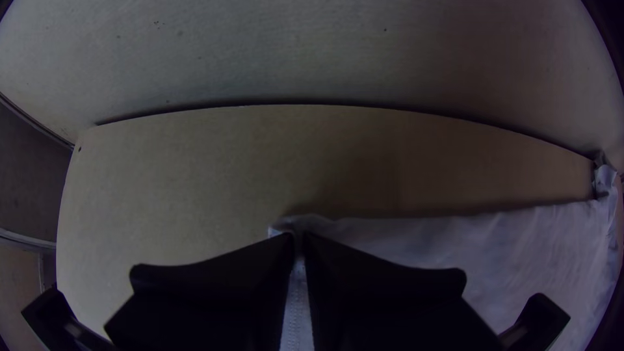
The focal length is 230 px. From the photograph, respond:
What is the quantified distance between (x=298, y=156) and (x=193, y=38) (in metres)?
0.10

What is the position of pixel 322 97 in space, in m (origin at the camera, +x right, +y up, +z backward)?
(0.019, 0.062, -0.163)

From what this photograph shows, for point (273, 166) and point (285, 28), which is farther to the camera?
point (273, 166)

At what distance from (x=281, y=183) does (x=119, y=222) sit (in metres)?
0.14

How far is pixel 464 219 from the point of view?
11.5 cm

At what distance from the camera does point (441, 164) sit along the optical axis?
0.13 metres

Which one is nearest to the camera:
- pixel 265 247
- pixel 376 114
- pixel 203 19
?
pixel 265 247

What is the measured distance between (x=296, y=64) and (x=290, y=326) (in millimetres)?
158

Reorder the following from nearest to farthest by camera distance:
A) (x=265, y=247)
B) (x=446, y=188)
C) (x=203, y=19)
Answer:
(x=265, y=247)
(x=203, y=19)
(x=446, y=188)

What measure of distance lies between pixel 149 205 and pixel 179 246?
1.61 inches

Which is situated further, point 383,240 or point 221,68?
point 221,68

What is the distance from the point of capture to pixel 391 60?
0.392ft

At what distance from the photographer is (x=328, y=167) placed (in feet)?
0.44

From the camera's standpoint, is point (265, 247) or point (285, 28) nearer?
point (265, 247)

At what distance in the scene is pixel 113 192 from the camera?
14.2cm

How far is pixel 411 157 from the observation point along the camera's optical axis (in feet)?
0.43

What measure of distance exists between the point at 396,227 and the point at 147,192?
0.17 m

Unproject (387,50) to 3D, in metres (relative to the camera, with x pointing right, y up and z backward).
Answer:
(0.054, 0.077, -0.112)

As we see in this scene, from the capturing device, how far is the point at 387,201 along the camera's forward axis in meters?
0.12

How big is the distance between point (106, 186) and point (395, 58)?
0.25 metres

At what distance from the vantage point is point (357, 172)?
13.2 cm

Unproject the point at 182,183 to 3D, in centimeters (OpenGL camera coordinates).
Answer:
(-7.7, -0.4, -13.8)

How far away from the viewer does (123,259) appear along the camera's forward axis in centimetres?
12.4
